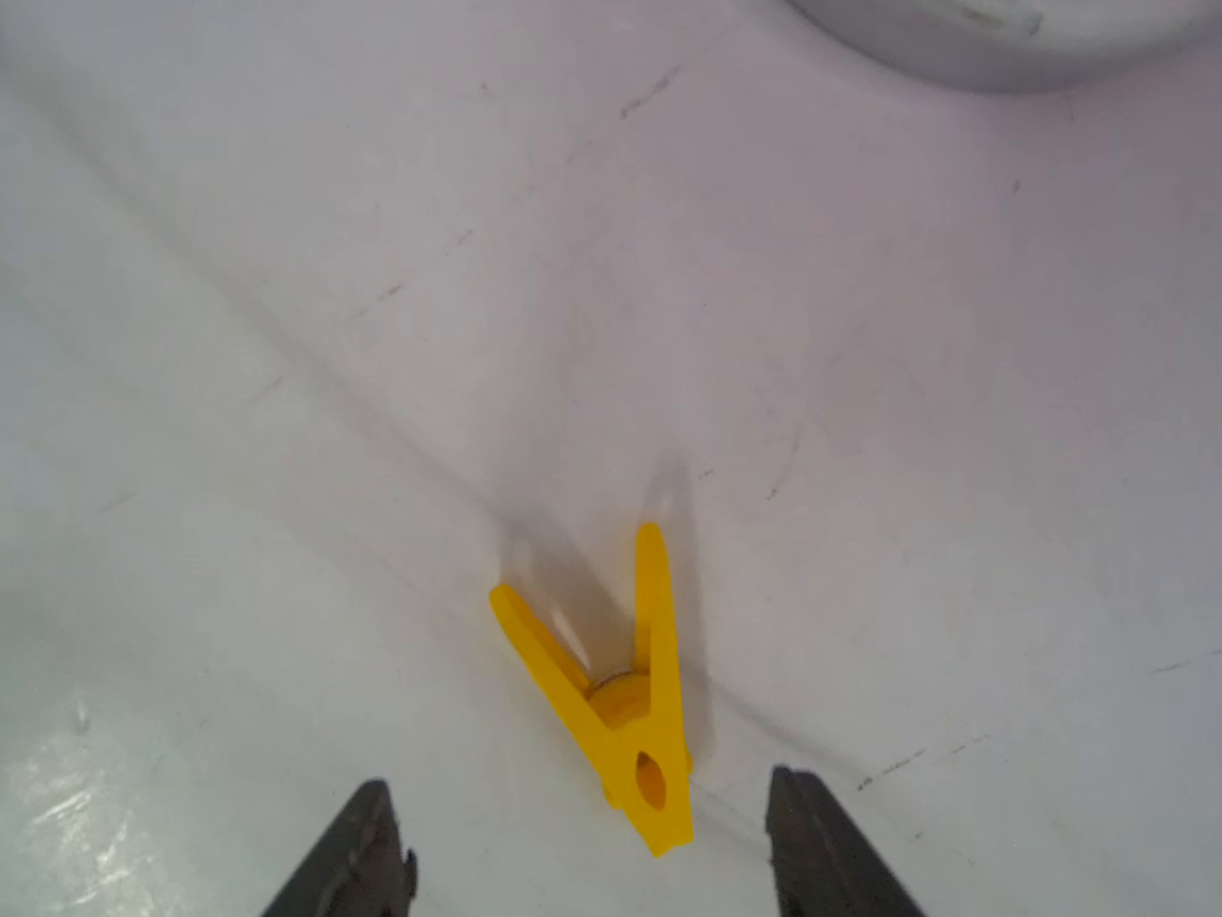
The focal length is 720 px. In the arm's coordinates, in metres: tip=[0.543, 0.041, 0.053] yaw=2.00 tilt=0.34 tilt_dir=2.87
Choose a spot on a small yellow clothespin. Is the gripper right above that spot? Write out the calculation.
Small yellow clothespin: pixel (623, 718)
Where the gripper would land: (516, 658)
Offset right in the picture ≈ 0.017 m
Offset up in the picture ≈ -0.010 m
Picture right, in the arm's axes = (cos(yaw), sin(yaw)) = (cos(2.00), sin(2.00)) = (-0.416, 0.909)
Picture up, in the arm's axes = (-sin(yaw), cos(yaw)) = (-0.909, -0.416)
Move = offset right × picture right + offset up × picture up = 0.017 × (-0.416, 0.909) + (-0.010) × (-0.909, -0.416) = (0.002, 0.020) m
New position = tip + move = (0.543, 0.041) + (0.002, 0.020) = (0.545, 0.061) m
Length of the move = √(0.002² + 0.020²) = 0.02010 m
Lined up (within 0.02 m)? 0.02010 ≥ 0.02, so no
